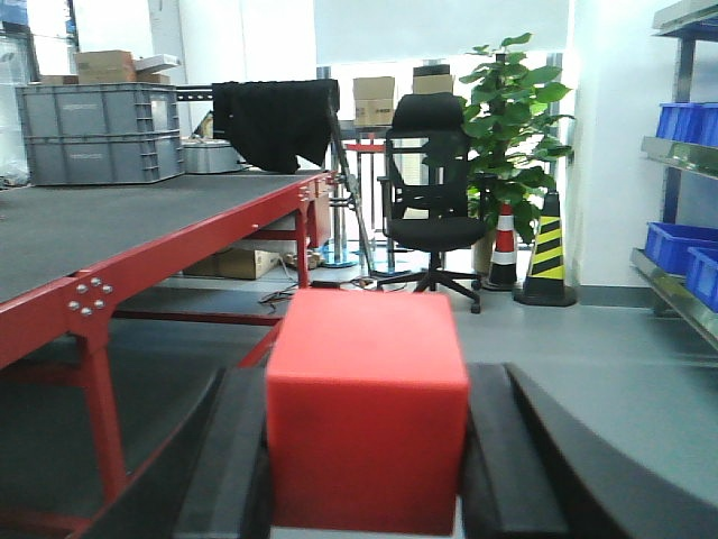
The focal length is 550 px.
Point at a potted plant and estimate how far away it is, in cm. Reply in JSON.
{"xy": [516, 101], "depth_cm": 333.2}
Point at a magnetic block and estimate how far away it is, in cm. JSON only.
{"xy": [367, 410], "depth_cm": 8.7}
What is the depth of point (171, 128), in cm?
273.3
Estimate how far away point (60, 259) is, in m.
1.288
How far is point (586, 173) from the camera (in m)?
2.978
